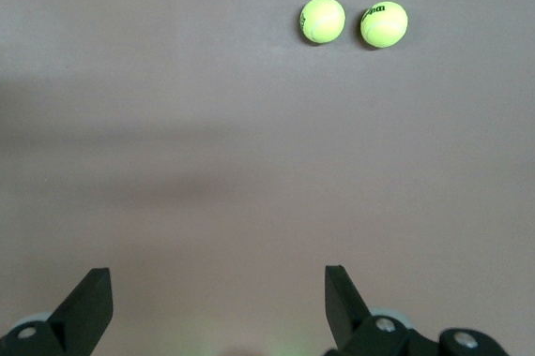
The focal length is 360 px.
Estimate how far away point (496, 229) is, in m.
0.652
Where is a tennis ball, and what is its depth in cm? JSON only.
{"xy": [322, 15], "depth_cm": 53.0}
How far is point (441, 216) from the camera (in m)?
0.649
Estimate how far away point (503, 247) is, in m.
0.658
